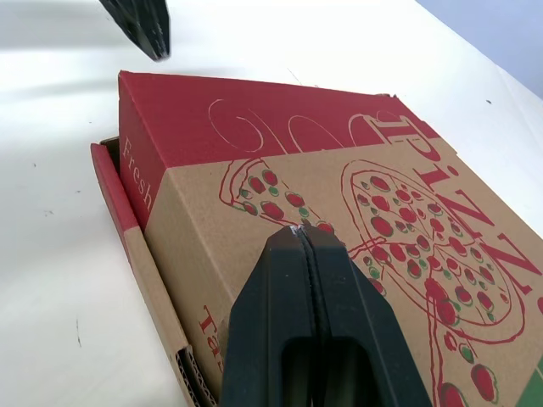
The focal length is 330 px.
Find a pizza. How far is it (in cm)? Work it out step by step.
Pixel: (253, 188)
Endpoints: (226, 173), (319, 216)
Apparent span = √((319 - 226)² + (216 - 173)²) = 102 px
Actual span ≈ 3.8 cm
Depth = focal length · actual span / apparent span = 330 · 3.8 / 102 = 12.3 cm
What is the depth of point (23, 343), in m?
0.132
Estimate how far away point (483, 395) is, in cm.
10.6
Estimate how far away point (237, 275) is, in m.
0.093
